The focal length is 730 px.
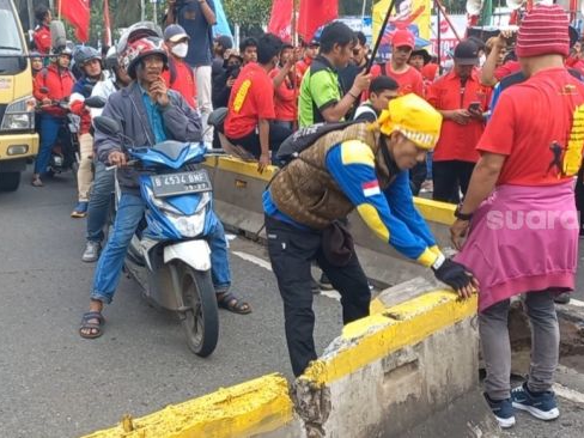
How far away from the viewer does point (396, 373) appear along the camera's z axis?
9.50 ft

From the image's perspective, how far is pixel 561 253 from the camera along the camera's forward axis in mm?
3359

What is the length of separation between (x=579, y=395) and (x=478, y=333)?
39.5 inches

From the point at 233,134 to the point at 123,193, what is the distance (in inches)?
93.8

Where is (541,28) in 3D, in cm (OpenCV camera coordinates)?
(112, -85, 325)

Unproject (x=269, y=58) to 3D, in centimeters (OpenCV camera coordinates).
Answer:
(-21, -152, 686)

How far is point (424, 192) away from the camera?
9648mm

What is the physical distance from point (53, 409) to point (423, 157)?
2.24 meters

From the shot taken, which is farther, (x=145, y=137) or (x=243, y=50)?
(x=243, y=50)

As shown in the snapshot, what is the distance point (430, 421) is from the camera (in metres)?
3.03

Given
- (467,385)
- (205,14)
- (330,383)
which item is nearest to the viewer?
(330,383)

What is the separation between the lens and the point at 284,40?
10.4m

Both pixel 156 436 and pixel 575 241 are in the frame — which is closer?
pixel 156 436

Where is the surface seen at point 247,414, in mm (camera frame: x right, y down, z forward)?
(-146, 637, 2363)

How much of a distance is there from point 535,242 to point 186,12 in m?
6.51

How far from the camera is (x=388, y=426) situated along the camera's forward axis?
2.86 meters

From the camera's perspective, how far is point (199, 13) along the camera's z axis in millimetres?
8777

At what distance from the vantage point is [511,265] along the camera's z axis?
3.33 m

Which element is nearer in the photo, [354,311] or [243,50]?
[354,311]

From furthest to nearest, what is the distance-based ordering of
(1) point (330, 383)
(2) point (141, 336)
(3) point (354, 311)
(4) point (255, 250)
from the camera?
(4) point (255, 250)
(2) point (141, 336)
(3) point (354, 311)
(1) point (330, 383)

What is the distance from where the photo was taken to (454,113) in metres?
6.36

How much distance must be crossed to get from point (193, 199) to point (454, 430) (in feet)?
7.13

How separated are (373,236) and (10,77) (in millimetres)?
4748
